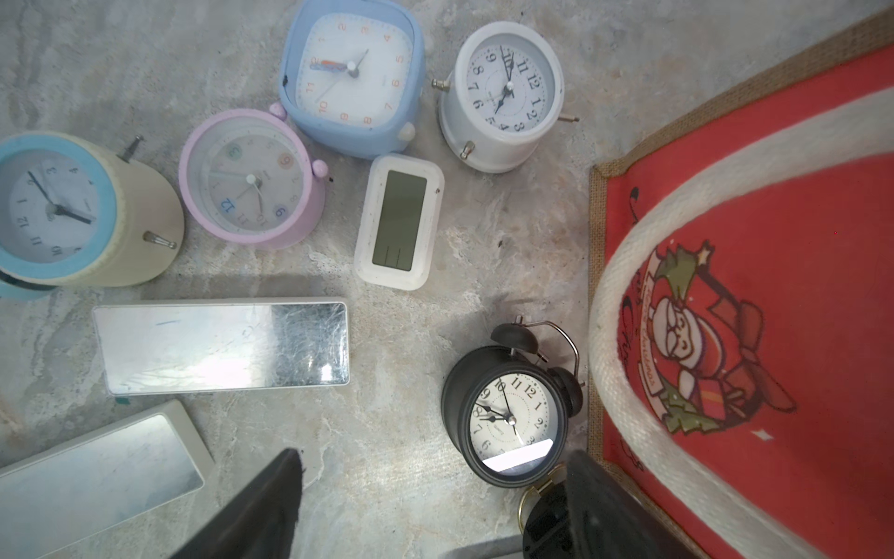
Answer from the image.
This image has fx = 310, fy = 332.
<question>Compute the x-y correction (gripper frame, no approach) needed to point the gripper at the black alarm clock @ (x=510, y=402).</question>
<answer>It's 0.05m right and 0.09m down in the gripper's frame.</answer>
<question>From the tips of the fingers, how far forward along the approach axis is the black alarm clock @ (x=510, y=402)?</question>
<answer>About 0.10m.</answer>
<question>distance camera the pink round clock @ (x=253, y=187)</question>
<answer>It's about 0.22m away.</answer>
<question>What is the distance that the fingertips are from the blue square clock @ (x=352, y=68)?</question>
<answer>My estimate: 0.23m.</answer>
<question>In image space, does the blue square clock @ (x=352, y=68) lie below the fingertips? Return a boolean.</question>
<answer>False.</answer>
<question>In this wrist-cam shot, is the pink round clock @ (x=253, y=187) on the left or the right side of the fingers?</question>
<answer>Going by the photo, left.</answer>
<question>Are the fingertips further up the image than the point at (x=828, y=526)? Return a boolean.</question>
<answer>True.</answer>
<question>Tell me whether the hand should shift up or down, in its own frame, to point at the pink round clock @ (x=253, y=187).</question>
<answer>In the gripper's own frame, pointing straight at the pink round clock @ (x=253, y=187) requires the gripper to move up.</answer>
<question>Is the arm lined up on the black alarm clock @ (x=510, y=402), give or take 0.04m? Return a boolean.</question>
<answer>false</answer>
